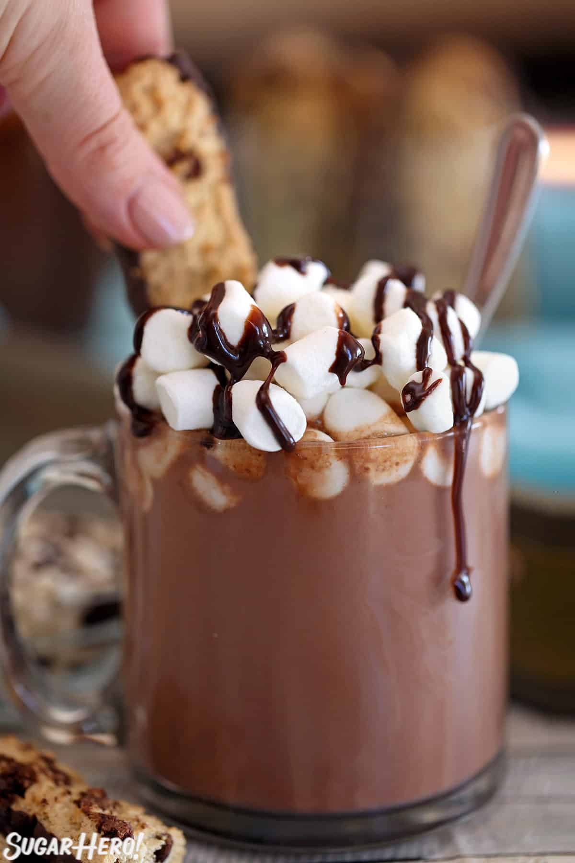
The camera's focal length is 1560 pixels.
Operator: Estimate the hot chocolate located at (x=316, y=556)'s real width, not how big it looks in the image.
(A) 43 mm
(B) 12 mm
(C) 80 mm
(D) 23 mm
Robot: (C) 80 mm
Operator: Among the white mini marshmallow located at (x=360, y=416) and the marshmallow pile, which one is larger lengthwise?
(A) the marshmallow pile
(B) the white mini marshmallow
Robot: (A) the marshmallow pile
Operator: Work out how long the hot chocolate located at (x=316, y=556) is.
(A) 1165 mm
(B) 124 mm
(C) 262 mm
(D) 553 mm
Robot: (B) 124 mm
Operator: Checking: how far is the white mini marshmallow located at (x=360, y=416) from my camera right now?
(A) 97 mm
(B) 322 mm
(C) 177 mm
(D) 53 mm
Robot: (B) 322 mm
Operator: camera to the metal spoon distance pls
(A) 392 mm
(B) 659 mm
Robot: (A) 392 mm
